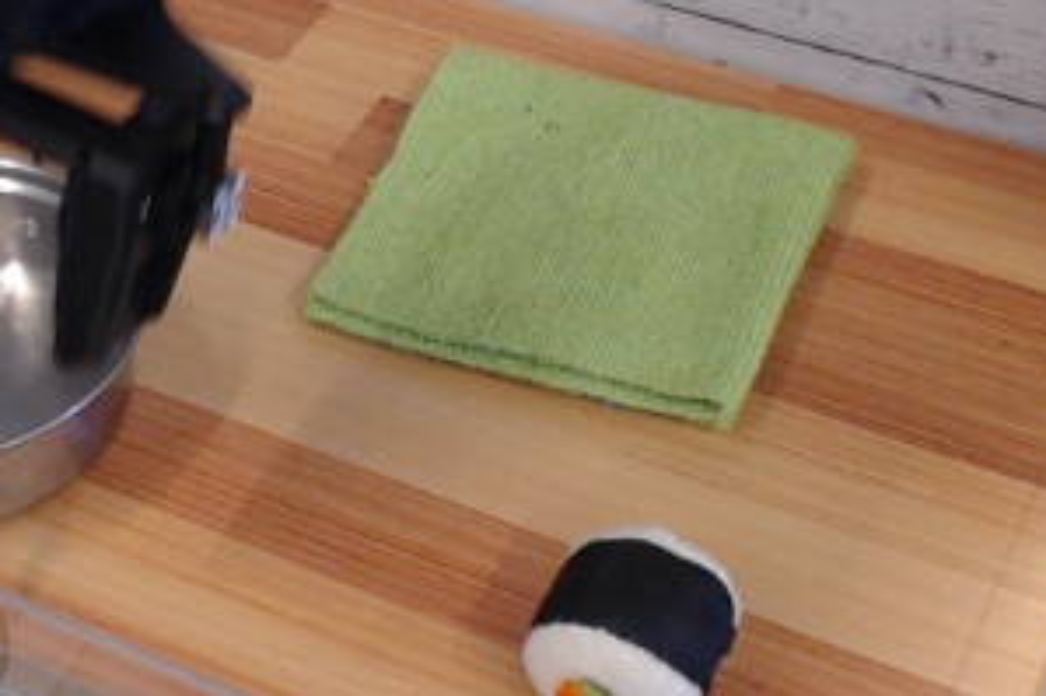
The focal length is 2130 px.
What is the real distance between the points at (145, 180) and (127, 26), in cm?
2.9
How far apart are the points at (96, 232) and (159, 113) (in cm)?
2.4
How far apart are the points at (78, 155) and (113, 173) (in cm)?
1.0
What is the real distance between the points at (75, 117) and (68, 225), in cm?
2.1
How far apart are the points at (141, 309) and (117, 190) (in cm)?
4.7
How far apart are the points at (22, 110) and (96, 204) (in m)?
0.026
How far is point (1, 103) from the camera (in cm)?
39.4
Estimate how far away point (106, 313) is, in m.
0.395
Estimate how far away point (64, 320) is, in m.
0.401
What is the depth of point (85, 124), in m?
0.390
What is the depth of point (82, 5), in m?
0.384
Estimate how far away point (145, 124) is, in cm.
37.9
